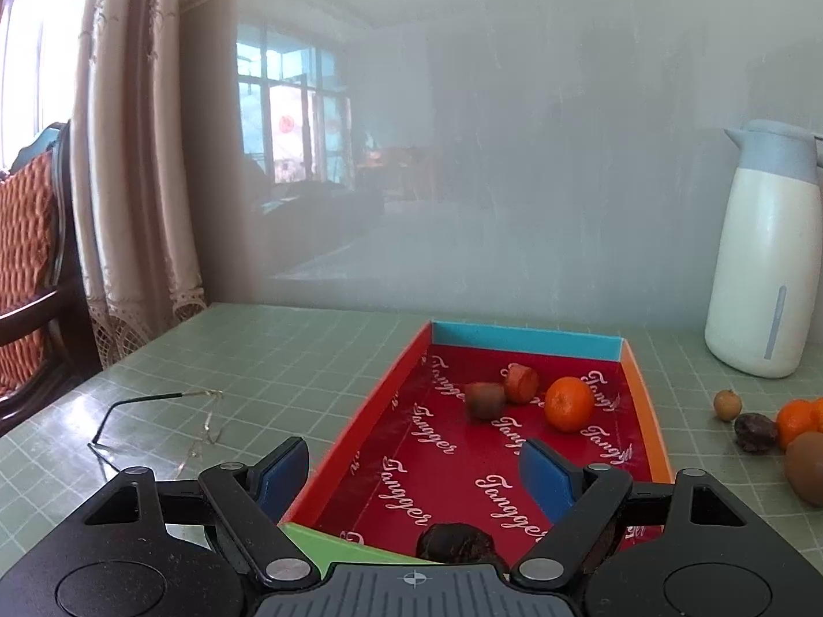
Stretching a string straight from the camera to each, which of the dark wrinkled fruit located at <456, 543> or the longan needs more string?
(A) the dark wrinkled fruit
(B) the longan
B
Seen by the camera, which item is not farther left, the dark date or the brown fruit located at <485, 400>?
(A) the dark date
(B) the brown fruit
A
If the arm adds an item to the left end of the row formed by the mandarin located at <569, 404> and the longan, which one does it go next to, the mandarin located at <569, 404> or the longan?
(A) the mandarin
(B) the longan
A
Cutting away the image from the top down, is the reddish fruit located at <521, 383> gone before the dark wrinkled fruit located at <456, 543>?
(A) no
(B) yes
B
In which direction, leftward or rightward from the camera, would a sideways sweep of the brown fruit located at <485, 400> bring it into contact with the dark date?
(A) rightward
(B) leftward
A
Would pulling the longan to the right bring it closer to the centre of the photo?
(A) yes
(B) no
B
